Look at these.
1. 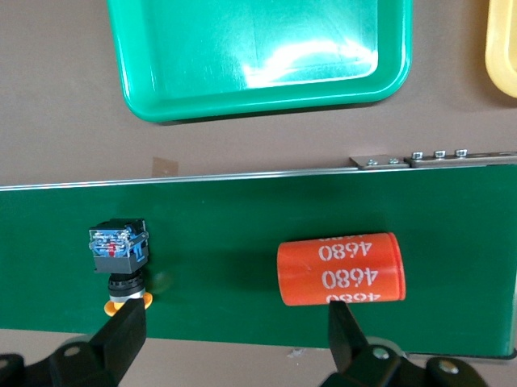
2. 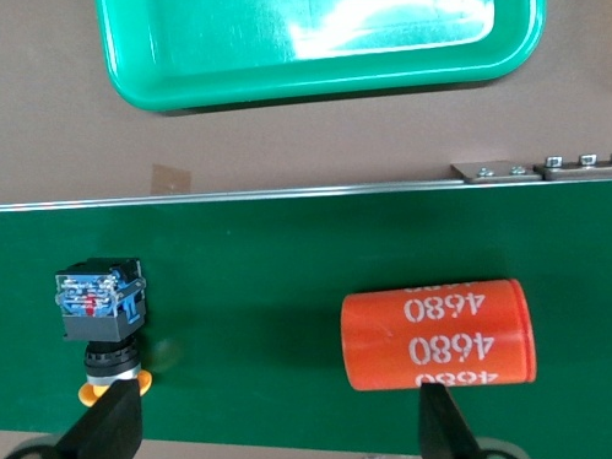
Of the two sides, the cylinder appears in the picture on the right.
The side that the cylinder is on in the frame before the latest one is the right.
